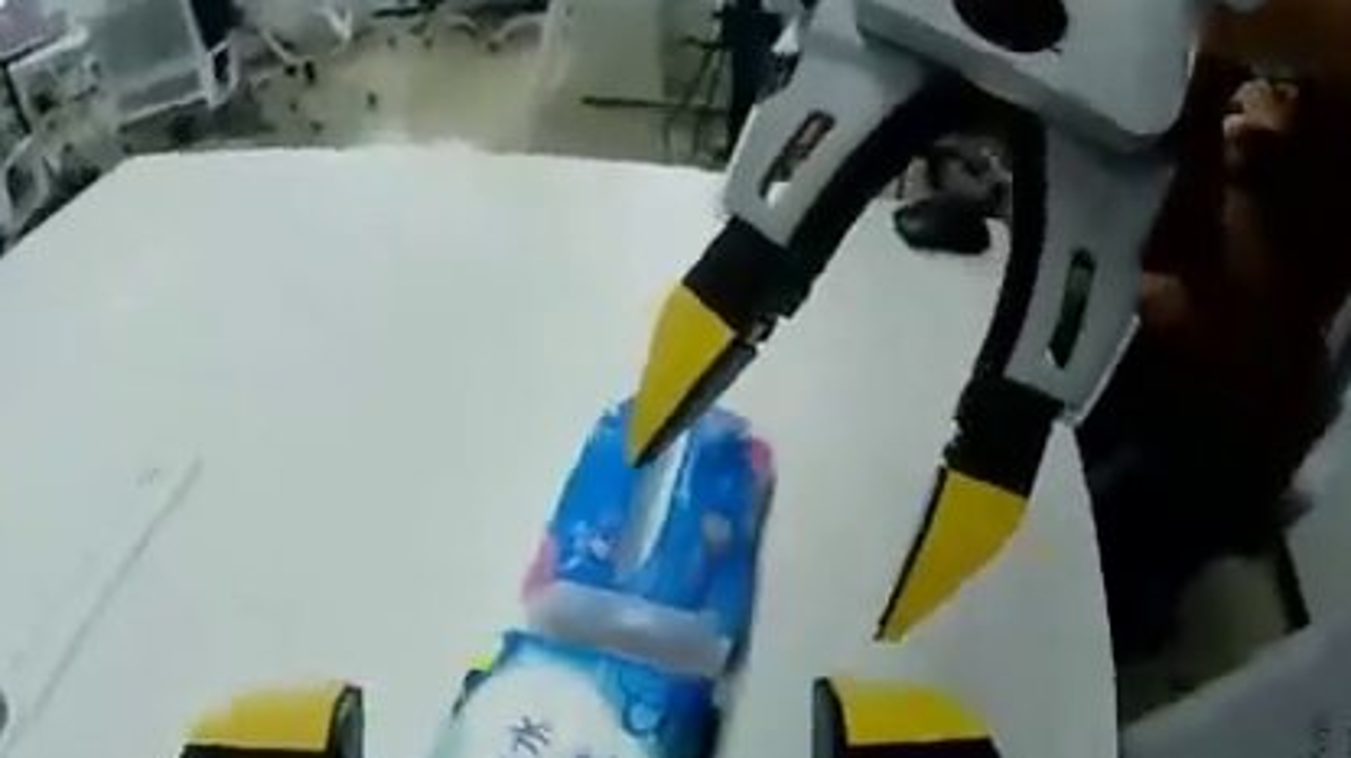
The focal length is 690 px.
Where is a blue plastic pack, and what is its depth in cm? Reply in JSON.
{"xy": [678, 609], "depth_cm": 26.9}
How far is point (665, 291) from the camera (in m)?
0.515
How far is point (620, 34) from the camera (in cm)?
262.8
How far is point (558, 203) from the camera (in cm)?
62.7
